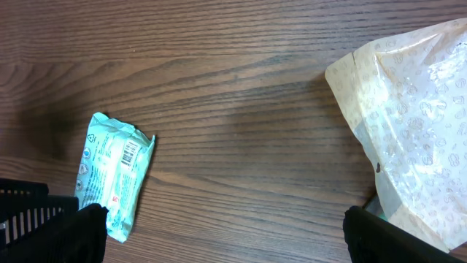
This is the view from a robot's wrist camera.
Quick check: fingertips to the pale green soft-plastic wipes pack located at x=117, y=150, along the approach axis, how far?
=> It's 5.9 inches.
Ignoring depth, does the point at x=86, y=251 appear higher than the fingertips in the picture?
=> No.
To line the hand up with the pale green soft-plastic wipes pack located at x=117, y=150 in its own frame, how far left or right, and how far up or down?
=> It's 4.8 inches left and 2.1 inches down in the gripper's frame.
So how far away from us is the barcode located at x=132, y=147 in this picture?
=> 9.9 inches from the camera.
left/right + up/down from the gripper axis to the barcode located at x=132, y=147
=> In the end effector's frame, pointing the fingers straight at the barcode located at x=132, y=147 calls for a shift of 4.2 inches left and 2.0 inches down.
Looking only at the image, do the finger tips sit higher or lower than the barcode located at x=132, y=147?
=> In the image, the finger tips appear lower than the barcode located at x=132, y=147.
